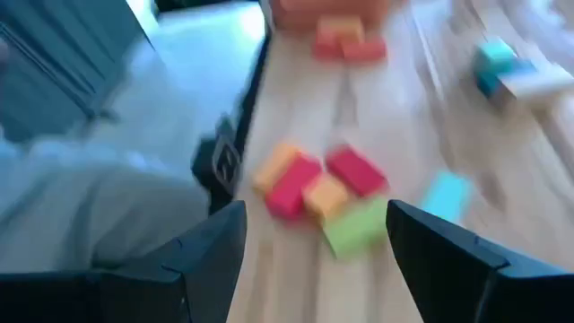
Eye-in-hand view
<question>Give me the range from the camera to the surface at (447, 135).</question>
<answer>Around 309 millimetres</answer>
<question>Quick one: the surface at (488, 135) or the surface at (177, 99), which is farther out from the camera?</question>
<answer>The surface at (177, 99)</answer>
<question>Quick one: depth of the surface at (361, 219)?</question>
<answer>Around 255 millimetres</answer>
